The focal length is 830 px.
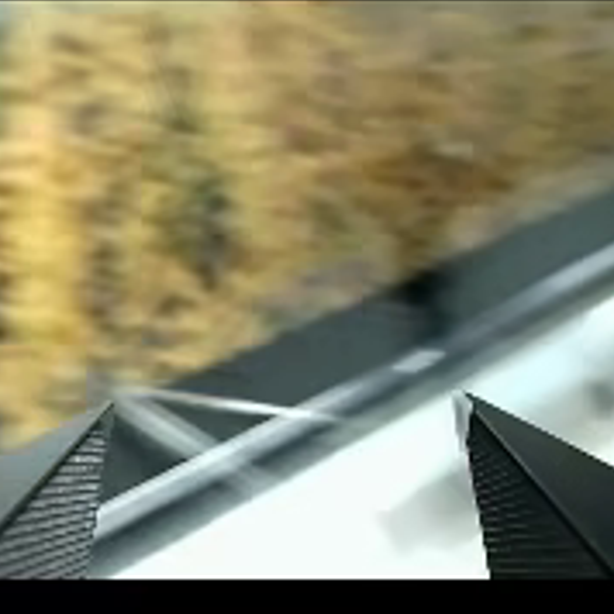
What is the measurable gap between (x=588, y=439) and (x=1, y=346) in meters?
0.388

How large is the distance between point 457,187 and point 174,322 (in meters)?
0.181

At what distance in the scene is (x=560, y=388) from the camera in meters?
0.535

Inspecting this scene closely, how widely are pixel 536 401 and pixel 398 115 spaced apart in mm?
209

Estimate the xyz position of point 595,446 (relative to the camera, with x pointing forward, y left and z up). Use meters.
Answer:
(0.561, -0.193, -0.094)

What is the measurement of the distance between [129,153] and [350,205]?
0.121 meters

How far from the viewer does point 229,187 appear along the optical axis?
1.250 ft

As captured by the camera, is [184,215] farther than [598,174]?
No

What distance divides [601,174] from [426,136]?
0.503 ft

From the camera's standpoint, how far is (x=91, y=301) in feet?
1.170

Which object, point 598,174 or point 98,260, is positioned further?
point 598,174

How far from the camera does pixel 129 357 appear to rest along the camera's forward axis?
0.372 meters

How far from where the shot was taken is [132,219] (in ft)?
1.175

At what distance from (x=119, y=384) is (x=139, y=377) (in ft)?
0.033

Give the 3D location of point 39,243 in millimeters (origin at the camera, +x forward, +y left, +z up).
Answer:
(338, 110, 26)

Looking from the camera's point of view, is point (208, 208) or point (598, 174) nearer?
point (208, 208)

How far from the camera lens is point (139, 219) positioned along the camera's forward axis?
0.360 m

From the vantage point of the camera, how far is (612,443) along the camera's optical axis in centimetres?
56.3

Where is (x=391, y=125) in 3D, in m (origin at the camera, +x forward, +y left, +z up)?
(0.426, -0.043, 0.093)

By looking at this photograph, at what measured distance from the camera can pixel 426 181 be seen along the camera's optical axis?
447mm

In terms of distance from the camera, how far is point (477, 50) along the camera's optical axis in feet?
1.483
